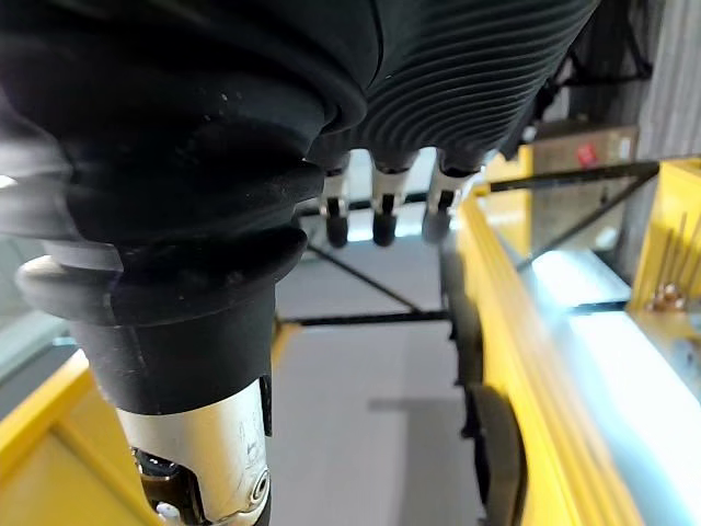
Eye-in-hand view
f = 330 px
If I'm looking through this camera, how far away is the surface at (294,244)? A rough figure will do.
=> Around 3 inches.
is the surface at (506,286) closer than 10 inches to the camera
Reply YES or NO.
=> NO.
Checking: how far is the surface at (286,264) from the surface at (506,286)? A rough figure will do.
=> Around 22 inches.
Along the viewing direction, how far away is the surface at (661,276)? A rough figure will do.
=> Around 33 inches.
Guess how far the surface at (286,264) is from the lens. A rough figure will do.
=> Around 3 inches.
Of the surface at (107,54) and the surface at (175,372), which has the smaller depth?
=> The surface at (107,54).
